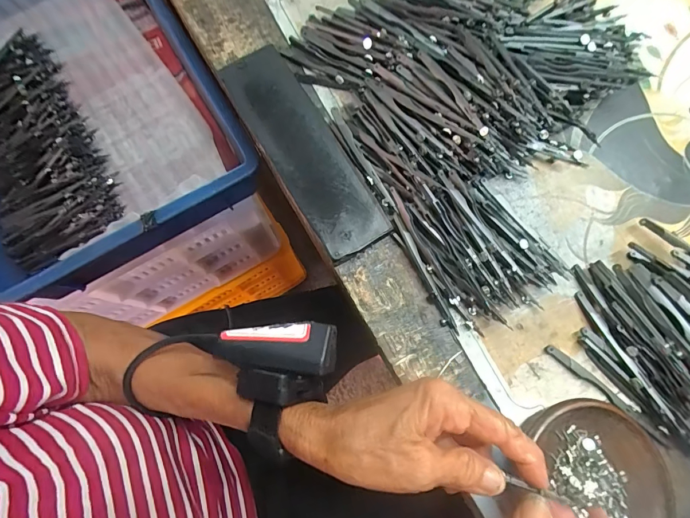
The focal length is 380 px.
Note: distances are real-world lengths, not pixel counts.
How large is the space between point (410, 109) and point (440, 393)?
0.749ft

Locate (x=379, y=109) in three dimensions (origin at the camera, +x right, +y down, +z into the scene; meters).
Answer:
(0.030, -0.128, 0.324)

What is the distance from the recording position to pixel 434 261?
0.301m

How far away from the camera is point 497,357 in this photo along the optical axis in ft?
0.970

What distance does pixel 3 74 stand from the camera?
45.1 cm

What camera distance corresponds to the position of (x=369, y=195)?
321 mm

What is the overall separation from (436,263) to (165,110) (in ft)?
1.256

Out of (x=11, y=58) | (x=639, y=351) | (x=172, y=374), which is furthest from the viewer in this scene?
(x=11, y=58)

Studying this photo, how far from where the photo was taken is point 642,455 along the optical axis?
0.270m

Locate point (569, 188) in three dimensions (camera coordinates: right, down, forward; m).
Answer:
(0.198, -0.062, 0.332)

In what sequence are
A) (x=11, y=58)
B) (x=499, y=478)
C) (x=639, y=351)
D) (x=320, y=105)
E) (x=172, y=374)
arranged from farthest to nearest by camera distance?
(x=11, y=58)
(x=320, y=105)
(x=639, y=351)
(x=172, y=374)
(x=499, y=478)

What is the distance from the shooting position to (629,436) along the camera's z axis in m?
0.272

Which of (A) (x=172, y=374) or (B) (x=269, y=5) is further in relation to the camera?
(B) (x=269, y=5)

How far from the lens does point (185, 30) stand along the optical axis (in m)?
0.393

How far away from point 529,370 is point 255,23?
0.394 meters

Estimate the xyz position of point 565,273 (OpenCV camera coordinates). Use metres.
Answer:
(0.180, 0.012, 0.308)

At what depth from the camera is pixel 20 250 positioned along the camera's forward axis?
384mm

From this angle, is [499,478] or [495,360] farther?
[495,360]

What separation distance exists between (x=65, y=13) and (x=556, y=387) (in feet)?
2.302

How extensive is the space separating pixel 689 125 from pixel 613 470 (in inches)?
12.26

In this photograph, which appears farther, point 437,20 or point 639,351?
point 437,20

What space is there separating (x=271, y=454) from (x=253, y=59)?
37.7 centimetres

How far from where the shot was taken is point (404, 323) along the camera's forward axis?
0.304 metres
